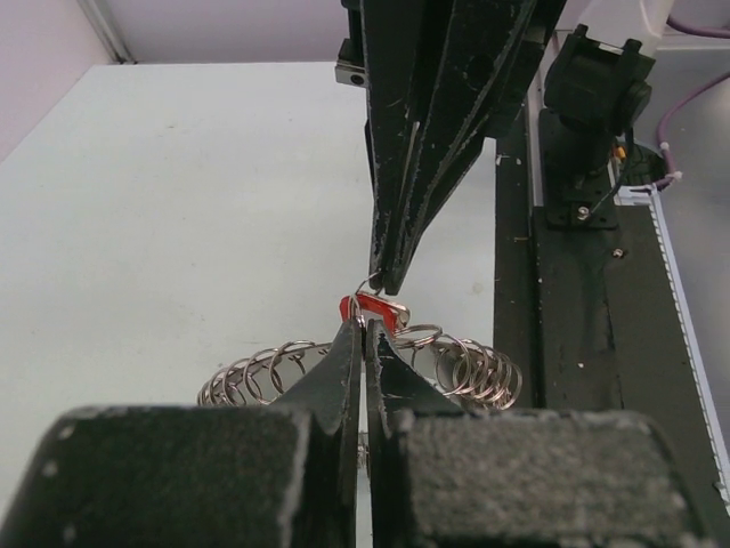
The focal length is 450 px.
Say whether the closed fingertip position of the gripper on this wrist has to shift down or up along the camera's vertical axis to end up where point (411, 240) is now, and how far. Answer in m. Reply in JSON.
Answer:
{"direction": "up", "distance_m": 0.031}

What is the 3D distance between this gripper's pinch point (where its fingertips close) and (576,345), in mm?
299

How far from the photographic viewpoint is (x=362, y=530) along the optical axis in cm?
9.3

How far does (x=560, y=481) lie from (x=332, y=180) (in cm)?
53.8

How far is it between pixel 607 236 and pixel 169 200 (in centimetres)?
51.1

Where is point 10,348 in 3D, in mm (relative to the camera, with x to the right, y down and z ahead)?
(-374, 74, 460)

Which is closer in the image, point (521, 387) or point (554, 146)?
point (521, 387)

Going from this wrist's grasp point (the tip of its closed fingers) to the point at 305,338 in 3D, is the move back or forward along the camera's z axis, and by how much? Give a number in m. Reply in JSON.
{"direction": "forward", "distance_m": 0.270}

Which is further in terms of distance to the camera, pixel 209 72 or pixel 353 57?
pixel 209 72

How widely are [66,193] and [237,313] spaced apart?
13.74 inches

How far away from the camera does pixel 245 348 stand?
0.42 metres

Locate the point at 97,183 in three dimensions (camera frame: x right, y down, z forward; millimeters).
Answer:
(-370, -128, 602)

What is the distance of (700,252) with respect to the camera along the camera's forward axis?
0.43 metres

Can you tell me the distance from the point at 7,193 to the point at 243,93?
357 mm

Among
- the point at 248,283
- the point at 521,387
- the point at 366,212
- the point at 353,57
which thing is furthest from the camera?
the point at 366,212

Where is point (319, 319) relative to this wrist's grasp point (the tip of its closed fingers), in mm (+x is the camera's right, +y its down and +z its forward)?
(-45, 22, 282)

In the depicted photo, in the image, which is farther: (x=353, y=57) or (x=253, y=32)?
(x=253, y=32)

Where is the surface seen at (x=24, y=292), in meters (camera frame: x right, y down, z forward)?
(-0.392, 0.017, 0.502)

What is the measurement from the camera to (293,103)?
0.66m

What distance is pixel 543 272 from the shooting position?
43.2 centimetres

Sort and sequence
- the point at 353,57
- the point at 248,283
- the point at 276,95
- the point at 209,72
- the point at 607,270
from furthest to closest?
the point at 209,72
the point at 276,95
the point at 248,283
the point at 607,270
the point at 353,57

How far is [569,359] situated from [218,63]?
0.79m

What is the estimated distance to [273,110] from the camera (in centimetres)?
65.4

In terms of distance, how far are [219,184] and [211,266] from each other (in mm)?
137

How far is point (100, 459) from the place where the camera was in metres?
0.03

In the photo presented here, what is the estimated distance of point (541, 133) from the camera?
0.53 metres

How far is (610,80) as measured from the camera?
39.2 centimetres
